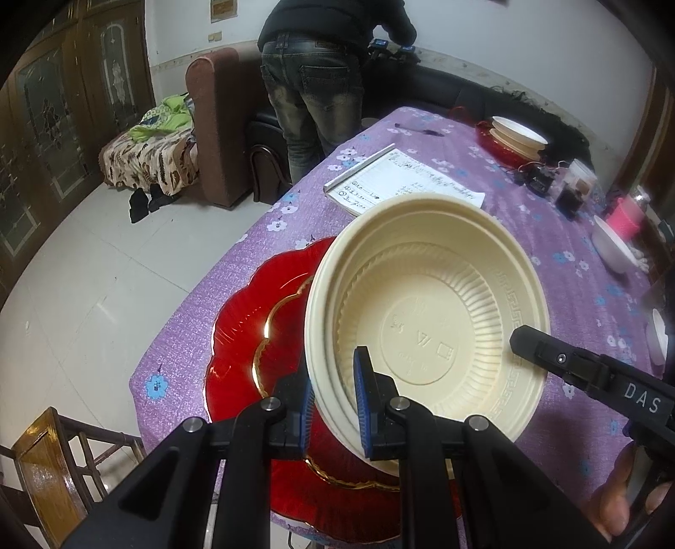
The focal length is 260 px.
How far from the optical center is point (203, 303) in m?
0.197

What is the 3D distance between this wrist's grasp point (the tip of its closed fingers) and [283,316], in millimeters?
49

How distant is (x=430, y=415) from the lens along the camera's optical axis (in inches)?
2.79

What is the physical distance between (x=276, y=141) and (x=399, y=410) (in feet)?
4.285

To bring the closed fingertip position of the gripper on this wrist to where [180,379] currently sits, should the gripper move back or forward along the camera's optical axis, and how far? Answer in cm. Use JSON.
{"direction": "forward", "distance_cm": 2.5}

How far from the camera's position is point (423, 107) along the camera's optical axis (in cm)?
115.1

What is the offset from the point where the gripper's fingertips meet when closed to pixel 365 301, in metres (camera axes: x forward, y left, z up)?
(0.014, -0.017, 0.026)

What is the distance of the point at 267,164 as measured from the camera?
4.034ft

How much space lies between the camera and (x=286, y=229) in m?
0.251

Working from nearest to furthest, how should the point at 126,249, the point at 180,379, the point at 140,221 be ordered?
the point at 180,379
the point at 126,249
the point at 140,221

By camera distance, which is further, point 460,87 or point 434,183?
point 460,87

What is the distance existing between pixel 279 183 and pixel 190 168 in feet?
1.736

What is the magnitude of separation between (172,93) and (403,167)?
9.761 ft

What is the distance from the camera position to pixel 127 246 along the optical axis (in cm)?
120.7

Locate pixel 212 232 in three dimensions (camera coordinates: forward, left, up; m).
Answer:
(1.285, 0.667, 0.294)

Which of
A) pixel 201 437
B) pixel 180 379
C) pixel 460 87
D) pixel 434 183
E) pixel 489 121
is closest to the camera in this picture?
pixel 201 437

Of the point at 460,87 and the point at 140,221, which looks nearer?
the point at 460,87

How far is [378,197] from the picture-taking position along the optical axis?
29.6cm

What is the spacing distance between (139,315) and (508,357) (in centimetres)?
134.3

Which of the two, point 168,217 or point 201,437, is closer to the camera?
point 201,437

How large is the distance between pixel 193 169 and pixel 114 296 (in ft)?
2.681

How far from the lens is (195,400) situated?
0.487ft

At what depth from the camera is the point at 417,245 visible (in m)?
0.150

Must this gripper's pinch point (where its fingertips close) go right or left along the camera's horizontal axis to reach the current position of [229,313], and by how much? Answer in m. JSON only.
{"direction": "left", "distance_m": 0.062}

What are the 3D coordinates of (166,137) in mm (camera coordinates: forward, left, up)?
(1210, 1085, 953)

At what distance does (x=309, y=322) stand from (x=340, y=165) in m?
0.298

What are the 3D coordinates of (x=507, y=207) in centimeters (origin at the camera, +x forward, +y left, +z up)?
(33.6, -27.6, 12.6)
